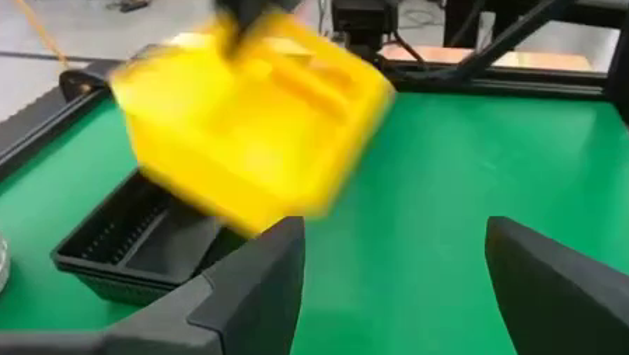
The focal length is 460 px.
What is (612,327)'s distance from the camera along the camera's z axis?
58mm

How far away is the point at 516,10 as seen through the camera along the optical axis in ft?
2.801

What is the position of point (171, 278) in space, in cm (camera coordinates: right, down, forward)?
(-10.1, 7.1, 33.5)

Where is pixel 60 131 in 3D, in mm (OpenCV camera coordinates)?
(-327, -61, 614)

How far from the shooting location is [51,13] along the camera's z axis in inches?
145.69

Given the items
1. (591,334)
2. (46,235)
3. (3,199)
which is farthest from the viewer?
(3,199)

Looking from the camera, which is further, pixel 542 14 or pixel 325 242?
pixel 542 14

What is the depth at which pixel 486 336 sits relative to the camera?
33.5 centimetres

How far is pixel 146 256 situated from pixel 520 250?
39.5 cm

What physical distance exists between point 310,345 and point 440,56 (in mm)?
551

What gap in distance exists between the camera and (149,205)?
1.466 feet

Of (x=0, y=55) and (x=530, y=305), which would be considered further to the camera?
(x=0, y=55)

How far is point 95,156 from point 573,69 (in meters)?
0.686

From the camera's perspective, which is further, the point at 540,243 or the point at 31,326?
the point at 31,326

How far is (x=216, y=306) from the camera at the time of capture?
6.5 cm

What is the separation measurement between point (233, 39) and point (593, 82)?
55.2 centimetres

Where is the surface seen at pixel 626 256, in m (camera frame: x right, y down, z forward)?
(0.277, 0.070, 0.380)

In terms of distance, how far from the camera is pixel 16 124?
232.1 centimetres

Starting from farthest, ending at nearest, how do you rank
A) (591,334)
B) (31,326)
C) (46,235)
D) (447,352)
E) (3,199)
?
(3,199) > (46,235) > (31,326) > (447,352) > (591,334)

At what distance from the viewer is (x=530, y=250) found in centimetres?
8.1

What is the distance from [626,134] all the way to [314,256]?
1.380ft

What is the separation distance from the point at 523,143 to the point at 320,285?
312 mm

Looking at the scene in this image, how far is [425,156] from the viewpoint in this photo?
1.704 ft
